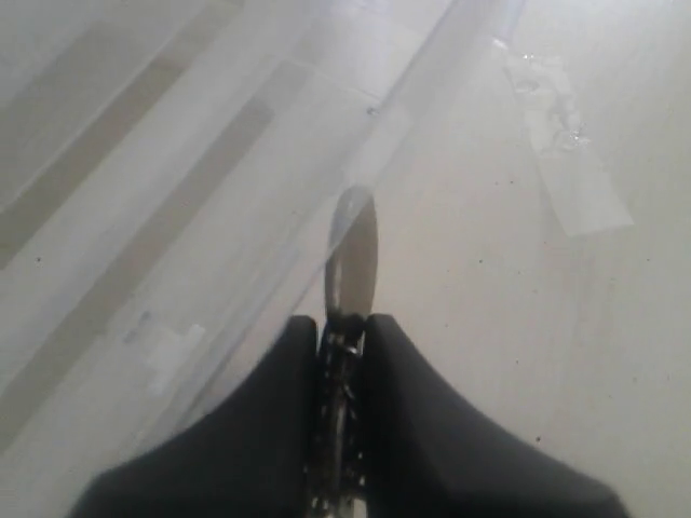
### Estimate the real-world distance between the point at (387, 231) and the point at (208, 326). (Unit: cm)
9.6 cm

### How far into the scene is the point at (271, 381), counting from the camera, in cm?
9.3 cm

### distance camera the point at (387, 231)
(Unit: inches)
10.2 in

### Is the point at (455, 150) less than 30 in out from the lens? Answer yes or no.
yes

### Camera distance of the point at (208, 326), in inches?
9.7 in

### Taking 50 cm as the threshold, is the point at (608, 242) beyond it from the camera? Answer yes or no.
no

